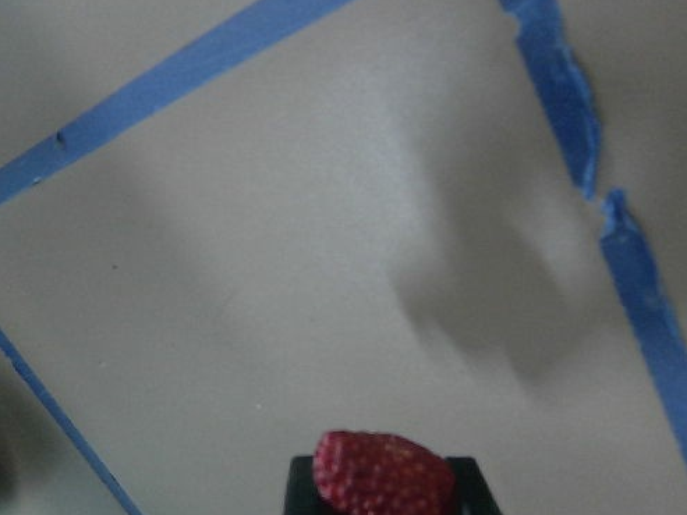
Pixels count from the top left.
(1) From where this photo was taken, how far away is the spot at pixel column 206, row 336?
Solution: roughly 0.210 metres
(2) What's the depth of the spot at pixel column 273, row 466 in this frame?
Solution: roughly 0.231 metres
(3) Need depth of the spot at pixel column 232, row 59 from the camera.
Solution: roughly 0.156 metres
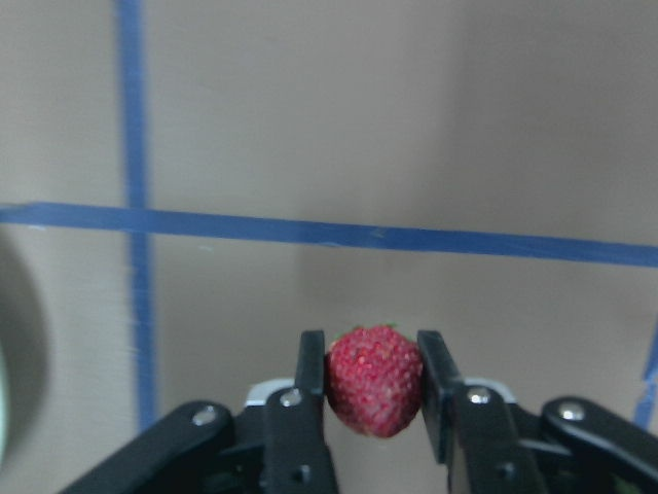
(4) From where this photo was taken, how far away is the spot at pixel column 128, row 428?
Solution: roughly 0.219 metres
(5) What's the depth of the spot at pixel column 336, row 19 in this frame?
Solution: roughly 0.182 metres
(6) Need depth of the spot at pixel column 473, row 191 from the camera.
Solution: roughly 0.202 metres
